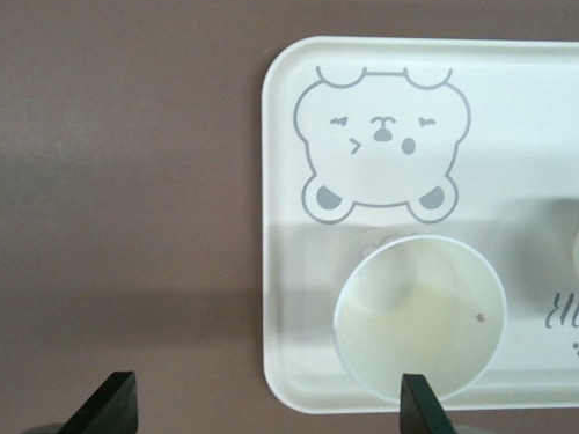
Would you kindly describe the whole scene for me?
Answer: A white tray with rounded corners rests on a plain brown surface, with its right side running out of view. It has a grey line drawing of a cartoon bear, shown upside down, and a white cup stands on it near the bottom. Dark gripper fingers show at the lower edge of the photo.
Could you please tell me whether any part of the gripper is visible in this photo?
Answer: Yes, two dark gripper fingers can be seen at the bottom edge.
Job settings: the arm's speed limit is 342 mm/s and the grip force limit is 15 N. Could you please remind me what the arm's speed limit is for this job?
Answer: The limit is 342 mm/s.
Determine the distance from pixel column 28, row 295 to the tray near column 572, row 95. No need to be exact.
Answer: about 0.35 meters
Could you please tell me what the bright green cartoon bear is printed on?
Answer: The bear is drawn in grey, not green, and it's on the white tray.
